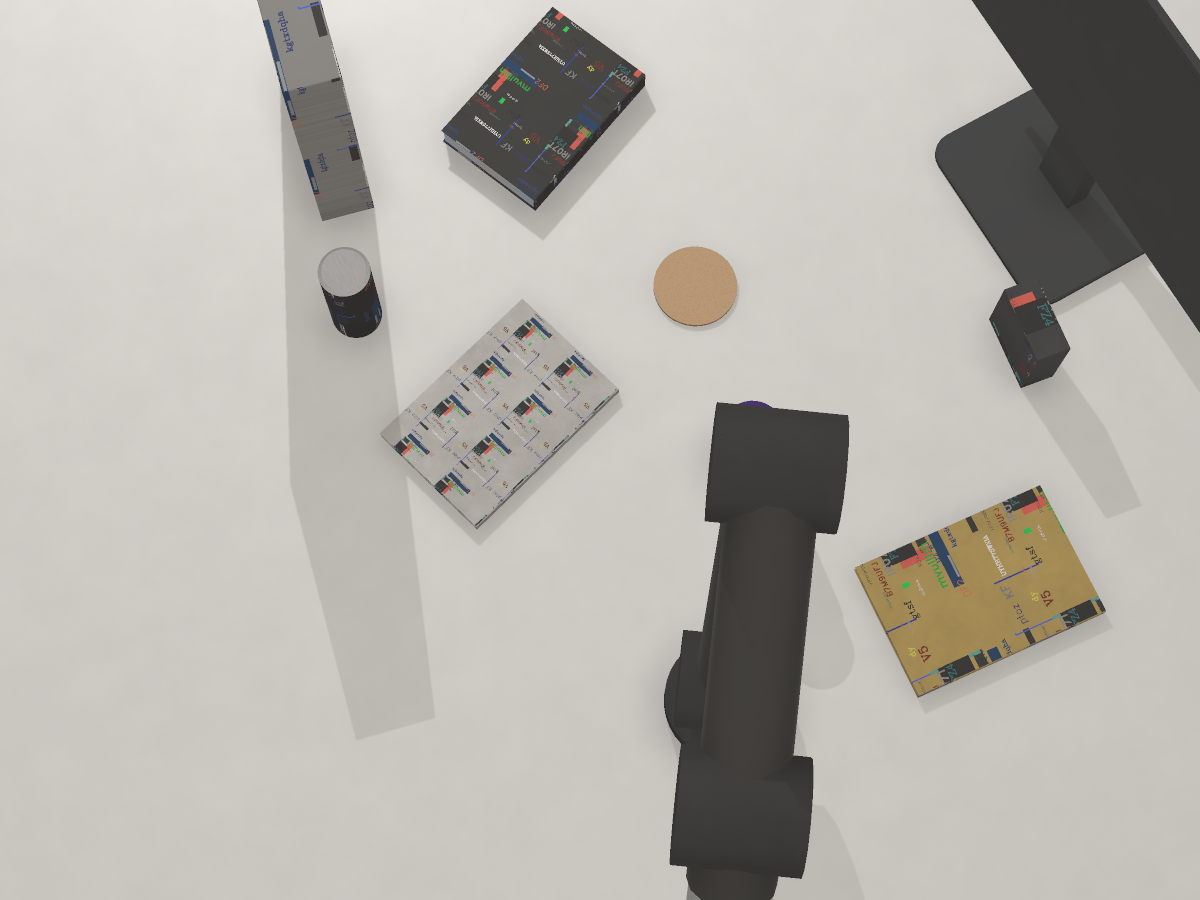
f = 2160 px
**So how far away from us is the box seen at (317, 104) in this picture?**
~2.07 meters

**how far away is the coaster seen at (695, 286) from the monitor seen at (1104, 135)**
~0.45 meters

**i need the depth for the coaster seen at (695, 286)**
~2.30 meters

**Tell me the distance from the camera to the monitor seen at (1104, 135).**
~2.12 meters

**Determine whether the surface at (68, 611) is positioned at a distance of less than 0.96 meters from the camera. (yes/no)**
No

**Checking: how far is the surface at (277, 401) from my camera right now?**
~2.27 meters

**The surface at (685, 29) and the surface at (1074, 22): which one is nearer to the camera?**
The surface at (1074, 22)

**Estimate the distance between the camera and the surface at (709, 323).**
~2.29 meters

